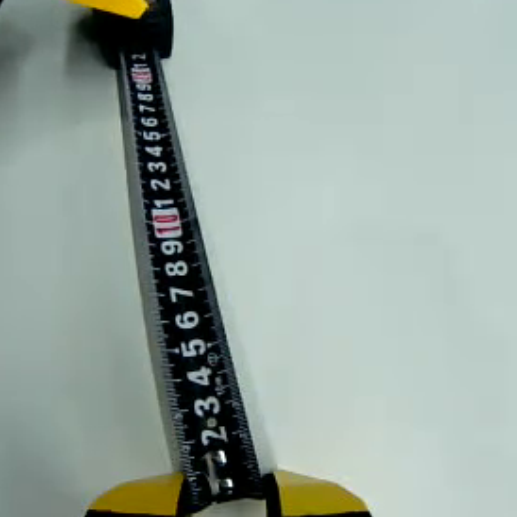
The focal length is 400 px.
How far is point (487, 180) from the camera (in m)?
0.171
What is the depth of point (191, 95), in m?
0.196
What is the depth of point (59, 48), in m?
0.226
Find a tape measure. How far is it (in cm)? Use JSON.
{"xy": [199, 387], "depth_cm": 12.9}
